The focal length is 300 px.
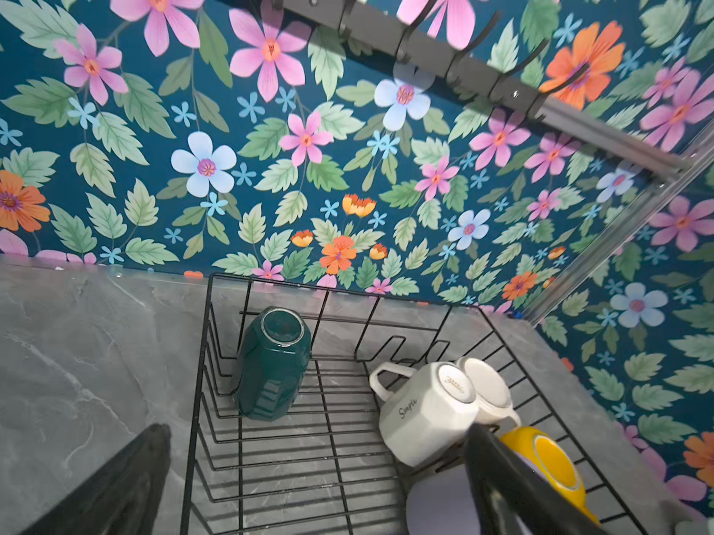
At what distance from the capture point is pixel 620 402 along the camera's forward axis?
71.5cm

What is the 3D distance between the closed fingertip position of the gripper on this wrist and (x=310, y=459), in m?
0.312

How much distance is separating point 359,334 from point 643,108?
59.2cm

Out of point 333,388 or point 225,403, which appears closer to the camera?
point 225,403

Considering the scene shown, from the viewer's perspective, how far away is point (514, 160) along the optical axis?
56.5 centimetres

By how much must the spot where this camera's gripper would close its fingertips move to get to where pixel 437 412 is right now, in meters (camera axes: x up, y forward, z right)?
(-0.092, 0.238, 0.096)

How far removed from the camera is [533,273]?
2.576 ft

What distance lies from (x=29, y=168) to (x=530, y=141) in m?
0.748

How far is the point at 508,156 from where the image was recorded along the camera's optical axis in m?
0.557

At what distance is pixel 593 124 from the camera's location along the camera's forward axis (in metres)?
0.520

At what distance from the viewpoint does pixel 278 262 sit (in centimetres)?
54.4

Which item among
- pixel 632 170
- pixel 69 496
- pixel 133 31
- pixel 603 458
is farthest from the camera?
pixel 632 170

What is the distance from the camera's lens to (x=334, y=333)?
0.521m

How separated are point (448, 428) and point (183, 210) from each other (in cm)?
45.0

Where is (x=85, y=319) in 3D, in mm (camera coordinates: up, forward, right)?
(-65, 351, -362)

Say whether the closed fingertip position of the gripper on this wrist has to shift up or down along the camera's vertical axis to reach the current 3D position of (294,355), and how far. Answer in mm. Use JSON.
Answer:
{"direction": "down", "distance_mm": 32}

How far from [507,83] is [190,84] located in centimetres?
40.9

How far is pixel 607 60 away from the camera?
49.4cm

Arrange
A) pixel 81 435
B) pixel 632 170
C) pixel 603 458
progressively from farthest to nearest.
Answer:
pixel 632 170, pixel 603 458, pixel 81 435

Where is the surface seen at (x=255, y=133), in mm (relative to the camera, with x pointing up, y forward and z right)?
(176, 404, -145)

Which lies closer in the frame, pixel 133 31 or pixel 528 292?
pixel 133 31

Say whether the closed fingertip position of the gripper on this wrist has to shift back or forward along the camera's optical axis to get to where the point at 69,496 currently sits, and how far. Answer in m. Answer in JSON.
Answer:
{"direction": "back", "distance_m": 0.034}

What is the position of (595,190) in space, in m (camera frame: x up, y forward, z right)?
(0.143, 0.665, 0.465)

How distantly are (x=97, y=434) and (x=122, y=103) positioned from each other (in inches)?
14.08

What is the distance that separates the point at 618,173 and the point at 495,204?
0.805ft

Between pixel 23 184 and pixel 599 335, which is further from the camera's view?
pixel 599 335

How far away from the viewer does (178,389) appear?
34.3cm
